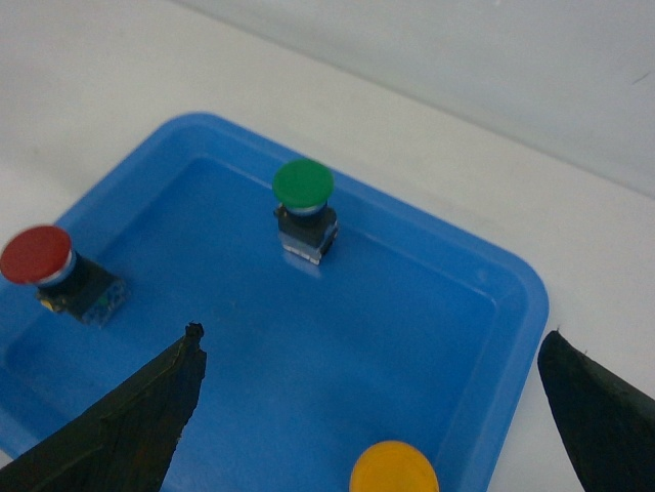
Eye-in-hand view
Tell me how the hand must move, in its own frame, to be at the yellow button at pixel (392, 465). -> 0.6in to the right, 3.9in down, 1.4in forward
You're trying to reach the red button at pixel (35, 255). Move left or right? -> Left
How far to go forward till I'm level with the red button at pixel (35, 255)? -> 4.8in
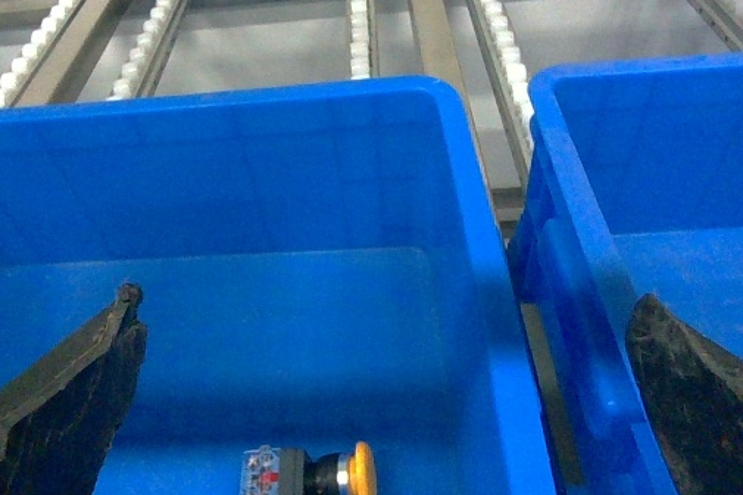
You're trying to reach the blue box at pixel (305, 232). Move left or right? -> Left
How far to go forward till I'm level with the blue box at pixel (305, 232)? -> 12.5in
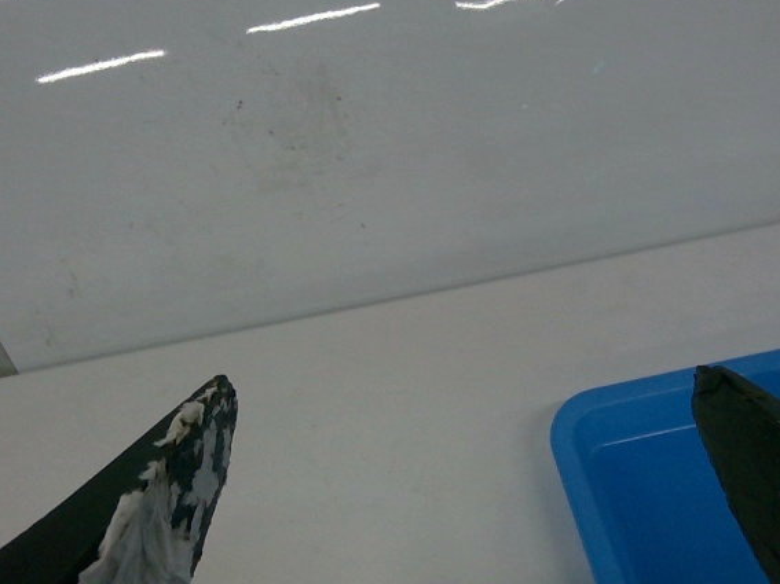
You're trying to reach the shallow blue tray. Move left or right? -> Right
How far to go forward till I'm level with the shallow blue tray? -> 5.6in
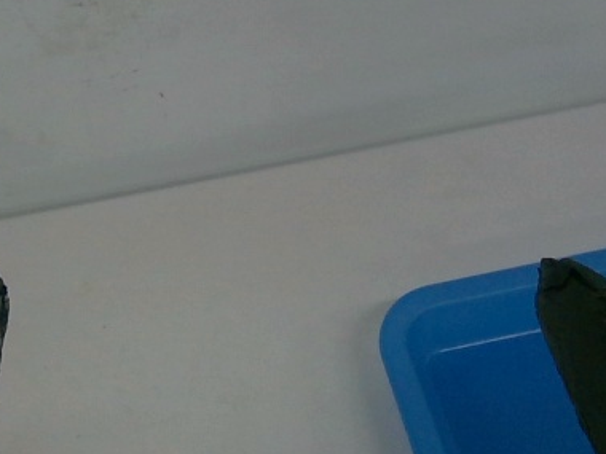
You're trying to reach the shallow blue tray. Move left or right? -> Right
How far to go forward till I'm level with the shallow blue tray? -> 6.6in
